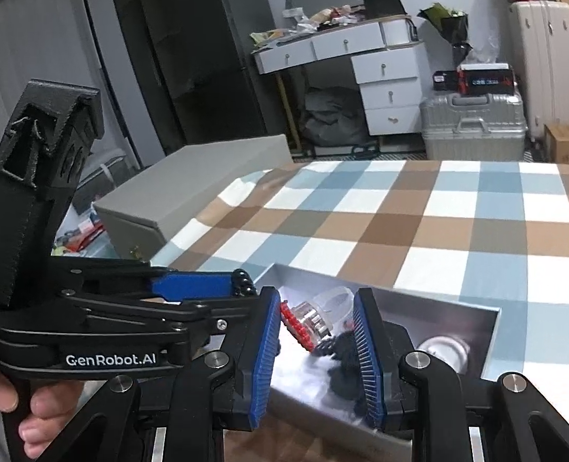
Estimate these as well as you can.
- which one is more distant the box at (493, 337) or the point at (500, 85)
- I'd go with the point at (500, 85).
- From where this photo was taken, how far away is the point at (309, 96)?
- It's about 195.4 centimeters away.
